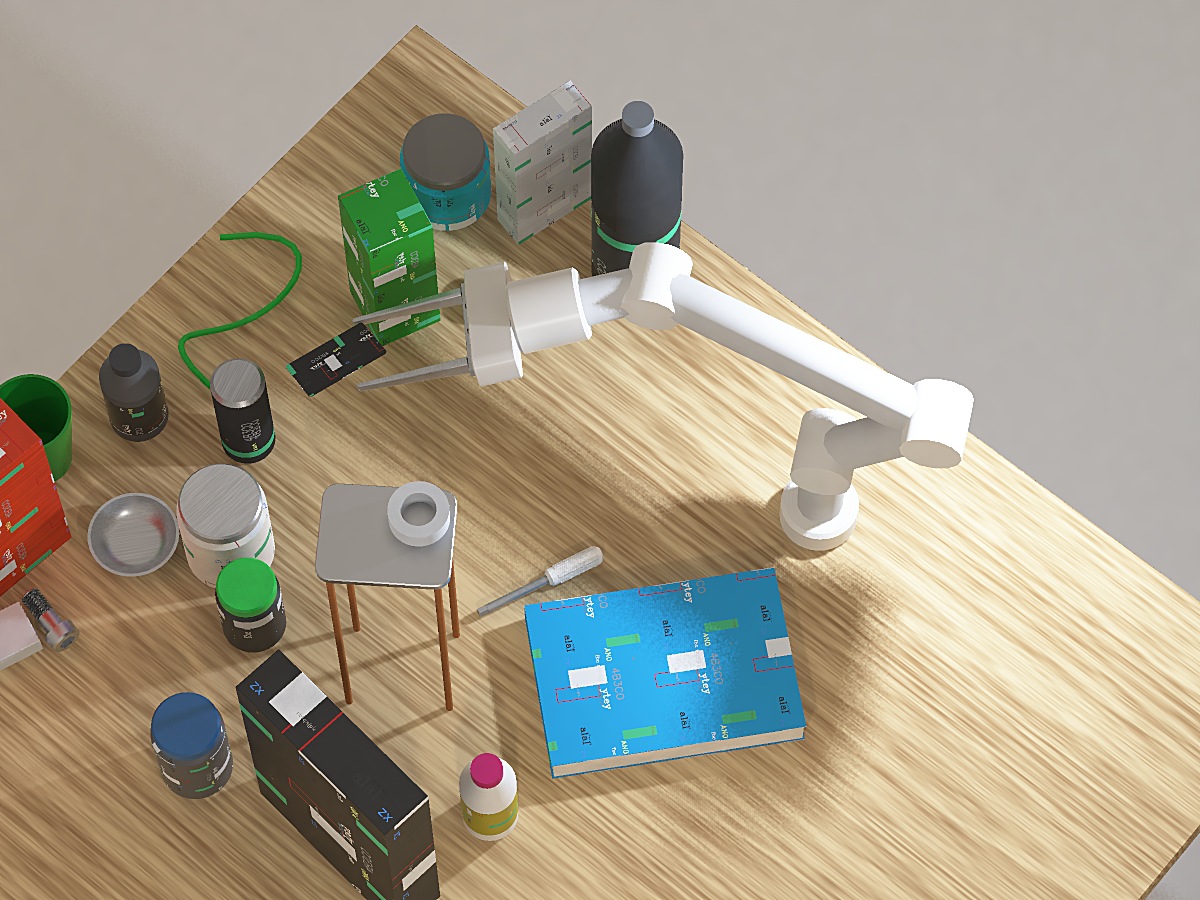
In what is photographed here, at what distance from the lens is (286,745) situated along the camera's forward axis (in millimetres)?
3330

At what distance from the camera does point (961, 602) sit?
3.657 m

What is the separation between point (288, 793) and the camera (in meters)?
3.470

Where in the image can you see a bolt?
(51, 621)

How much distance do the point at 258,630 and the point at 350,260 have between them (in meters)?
0.389

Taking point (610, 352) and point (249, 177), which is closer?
point (610, 352)

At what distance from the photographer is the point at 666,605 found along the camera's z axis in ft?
11.874

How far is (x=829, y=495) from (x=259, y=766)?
1.961ft

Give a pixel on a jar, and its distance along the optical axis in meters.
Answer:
(191,745), 3.473 meters

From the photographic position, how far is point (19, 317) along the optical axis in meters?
4.717

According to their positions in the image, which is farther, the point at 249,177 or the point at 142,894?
the point at 249,177

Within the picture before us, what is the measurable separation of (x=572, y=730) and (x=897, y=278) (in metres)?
1.330

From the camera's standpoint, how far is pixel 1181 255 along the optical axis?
4.754m

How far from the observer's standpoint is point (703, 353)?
3.772 meters

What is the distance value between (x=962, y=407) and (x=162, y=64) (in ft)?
5.730

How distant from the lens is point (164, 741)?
11.400 feet

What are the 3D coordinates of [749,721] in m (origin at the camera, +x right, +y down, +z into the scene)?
(0.141, 0.256, 3.569)

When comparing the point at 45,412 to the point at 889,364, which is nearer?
the point at 45,412

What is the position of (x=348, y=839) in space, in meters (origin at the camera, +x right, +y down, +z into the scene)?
(-0.226, 0.350, 3.401)
